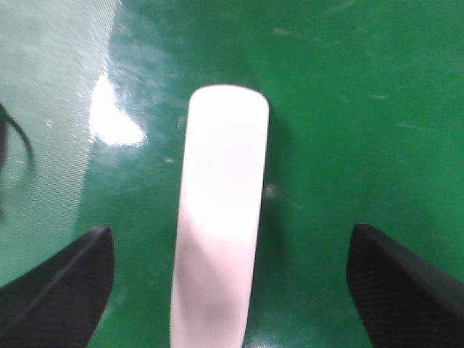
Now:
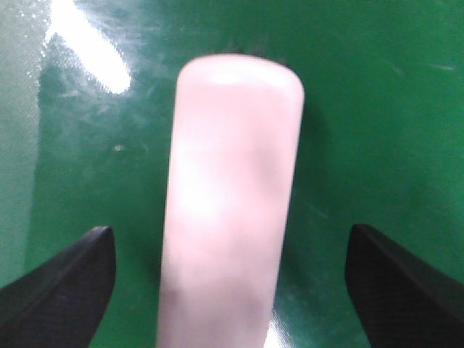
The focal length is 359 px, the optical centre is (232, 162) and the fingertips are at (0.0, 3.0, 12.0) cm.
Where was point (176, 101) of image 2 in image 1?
[187, 120]
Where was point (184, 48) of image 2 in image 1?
[194, 87]
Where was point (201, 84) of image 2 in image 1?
[203, 106]
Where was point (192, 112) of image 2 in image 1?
[198, 128]
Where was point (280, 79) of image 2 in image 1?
[253, 99]
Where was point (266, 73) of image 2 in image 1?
[244, 96]
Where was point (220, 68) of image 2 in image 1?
[214, 93]
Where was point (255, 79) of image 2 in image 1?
[237, 100]
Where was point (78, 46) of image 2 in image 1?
[121, 88]
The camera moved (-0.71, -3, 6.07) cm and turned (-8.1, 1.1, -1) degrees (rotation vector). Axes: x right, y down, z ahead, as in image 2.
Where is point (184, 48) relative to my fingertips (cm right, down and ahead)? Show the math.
Match in image 1: (194, 87)
Lens distortion: small
With the camera's turn undone = (194, 87) rotated by (8.1, -1.1, 1) degrees = (187, 31)
Disparity in y = 31 - 48 = -17 px
Pixels from centre = 31 - 162 = -131 px
Depth = (focal length * move down - pixels from centre * move ahead) / disparity = (359 * (-3) - (-131) * 6.07) / (-17) = (-1077 - (-795.17)) / (-17) = -281.83 / (-17) = 16.6 cm
Right of the camera = (x - centre x) * depth / focal length = (184 - 232) * 16.6 / 359 = -2.2 cm
Down from the camera = (y - centre y) * depth / focal length = (48 - 162) * 16.6 / 359 = -5.3 cm
From the fingertips = (right, down, depth) - fingertips = (-2.2, -5.3, 16.6) - (0.0, 3.0, 12.0) = (-2.2, -8.3, 4.6) cm
Is that point where the fingertips would close? no
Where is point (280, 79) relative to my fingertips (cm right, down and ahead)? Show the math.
Match in image 1: (253, 99)
Lens distortion: small
With the camera's turn undone = (253, 99) rotated by (8.1, -1.1, 1) degrees = (248, 45)
Disparity in y = 45 - 79 = -34 px
Pixels from centre = 45 - 162 = -117 px
Depth = (focal length * move down - pixels from centre * move ahead) / disparity = (359 * (-3) - (-117) * 6.07) / (-34) = (-1077 - (-710.19)) / (-34) = -366.81 / (-34) = 10.8 cm
Right of the camera = (x - centre x) * depth / focal length = (280 - 232) * 10.8 / 359 = 1.4 cm
Down from the camera = (y - centre y) * depth / focal length = (79 - 162) * 10.8 / 359 = -2.5 cm
From the fingertips = (right, down, depth) - fingertips = (1.4, -2.5, 10.8) - (0.0, 3.0, 12.0) = (1.4, -5.5, -1.2) cm
Is that point where the fingertips would close? no
